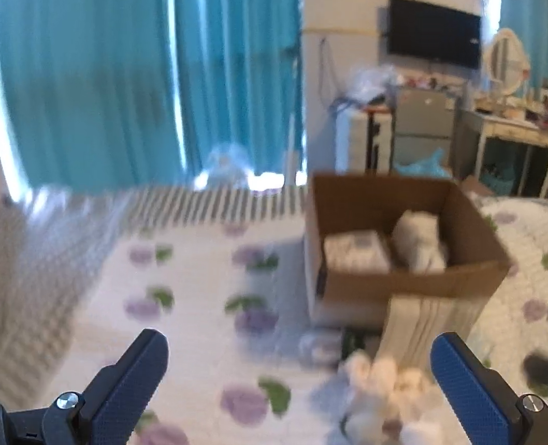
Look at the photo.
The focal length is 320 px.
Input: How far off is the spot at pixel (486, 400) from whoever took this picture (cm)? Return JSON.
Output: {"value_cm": 6.1}
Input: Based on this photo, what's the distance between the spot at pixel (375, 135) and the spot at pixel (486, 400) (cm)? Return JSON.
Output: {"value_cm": 186.7}
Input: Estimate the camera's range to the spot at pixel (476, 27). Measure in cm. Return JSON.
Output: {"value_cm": 163.0}
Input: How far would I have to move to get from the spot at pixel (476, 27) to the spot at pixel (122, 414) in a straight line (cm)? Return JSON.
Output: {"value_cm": 259.4}
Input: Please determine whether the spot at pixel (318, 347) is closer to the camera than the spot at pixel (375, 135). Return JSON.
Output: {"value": true}
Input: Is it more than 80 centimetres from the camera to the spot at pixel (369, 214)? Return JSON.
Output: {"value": false}
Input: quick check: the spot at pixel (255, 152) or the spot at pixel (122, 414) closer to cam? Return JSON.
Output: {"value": "spot at pixel (122, 414)"}
